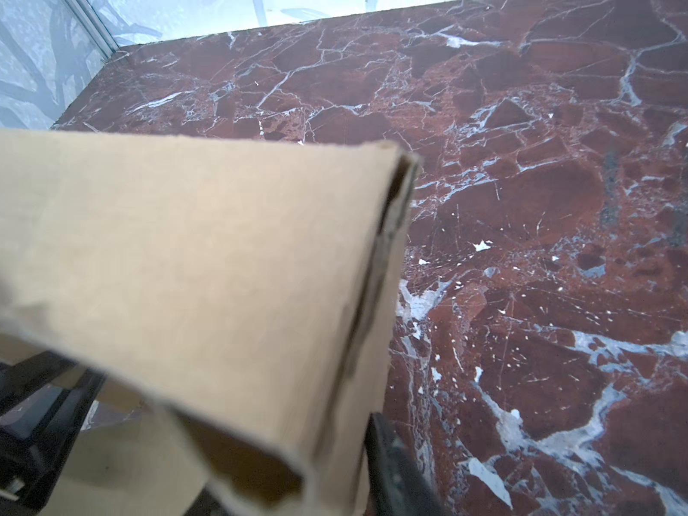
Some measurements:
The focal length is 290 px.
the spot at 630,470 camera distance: 18.9 centimetres
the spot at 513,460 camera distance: 19.5 centimetres
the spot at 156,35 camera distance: 58.8 centimetres
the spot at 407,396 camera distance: 21.6 centimetres
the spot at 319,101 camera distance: 38.9 centimetres
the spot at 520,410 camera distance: 20.7 centimetres
